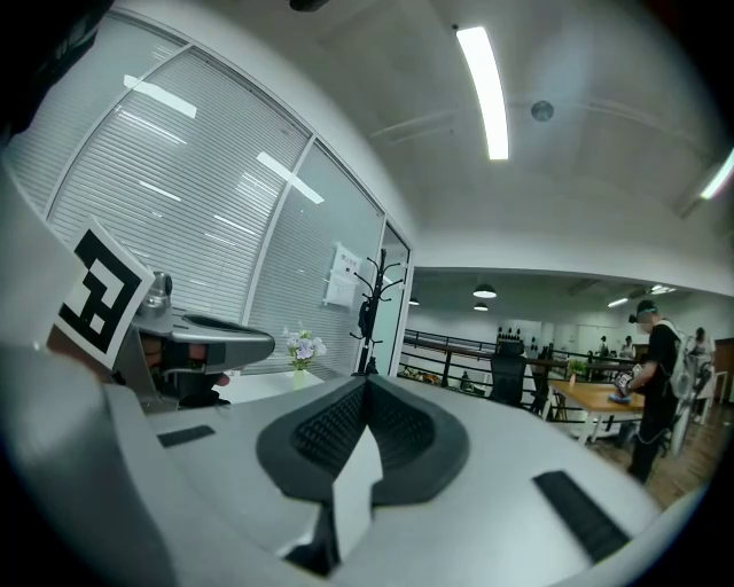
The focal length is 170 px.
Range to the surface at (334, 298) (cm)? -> Close to 130 centimetres.
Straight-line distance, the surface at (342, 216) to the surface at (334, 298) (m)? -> Roughly 0.66 metres in a straight line.
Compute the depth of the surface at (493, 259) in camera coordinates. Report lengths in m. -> The surface at (493, 259) sits about 2.03 metres away.
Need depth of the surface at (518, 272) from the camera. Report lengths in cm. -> Roughly 190 centimetres.
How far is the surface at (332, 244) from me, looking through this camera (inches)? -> 49 inches, roughly.
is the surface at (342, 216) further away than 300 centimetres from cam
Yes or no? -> No.
